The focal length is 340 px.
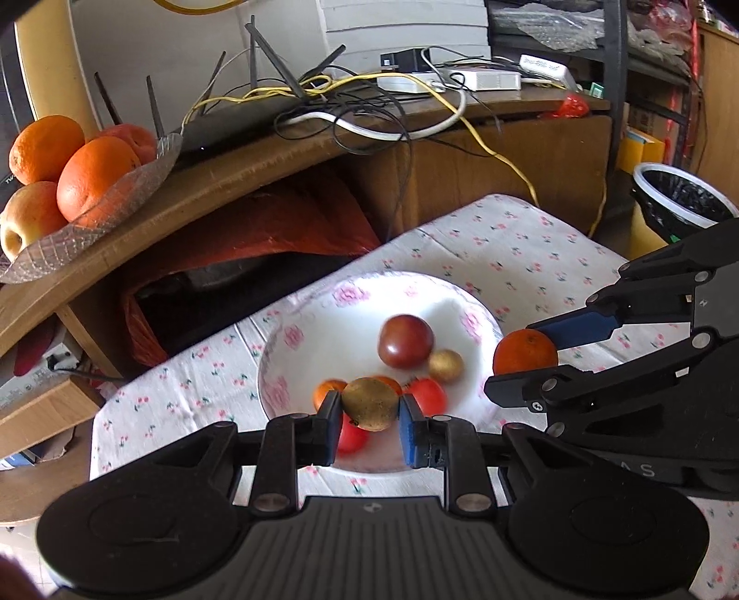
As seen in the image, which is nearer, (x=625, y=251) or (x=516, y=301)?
(x=516, y=301)

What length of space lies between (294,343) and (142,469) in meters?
0.212

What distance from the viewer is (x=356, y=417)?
13.8 cm

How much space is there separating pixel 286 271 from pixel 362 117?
202mm

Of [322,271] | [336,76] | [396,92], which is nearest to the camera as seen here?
[322,271]

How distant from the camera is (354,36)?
0.469 m

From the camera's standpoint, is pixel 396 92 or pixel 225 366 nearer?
pixel 225 366

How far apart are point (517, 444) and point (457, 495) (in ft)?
0.102

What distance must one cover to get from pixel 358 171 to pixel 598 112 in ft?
1.431

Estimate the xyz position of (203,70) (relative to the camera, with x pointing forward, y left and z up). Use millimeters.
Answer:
(427, 290, 432)

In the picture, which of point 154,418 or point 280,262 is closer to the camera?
point 154,418

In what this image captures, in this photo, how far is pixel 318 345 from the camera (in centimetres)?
27.7

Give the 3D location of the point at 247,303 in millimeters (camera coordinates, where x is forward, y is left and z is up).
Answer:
(381, 143, 19)

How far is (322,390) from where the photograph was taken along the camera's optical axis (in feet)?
0.732

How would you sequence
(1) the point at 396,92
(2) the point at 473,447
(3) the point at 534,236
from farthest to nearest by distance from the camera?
(1) the point at 396,92 > (3) the point at 534,236 > (2) the point at 473,447

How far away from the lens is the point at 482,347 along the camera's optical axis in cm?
24.4

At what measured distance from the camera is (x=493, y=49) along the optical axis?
1.913 ft

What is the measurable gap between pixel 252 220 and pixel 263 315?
124 millimetres

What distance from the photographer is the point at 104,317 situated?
292 mm

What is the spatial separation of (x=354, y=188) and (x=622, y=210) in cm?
64.4

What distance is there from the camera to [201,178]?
0.269 metres

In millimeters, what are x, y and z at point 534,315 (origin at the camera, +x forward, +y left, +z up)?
(278, -143, 3)

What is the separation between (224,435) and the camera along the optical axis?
0.266ft
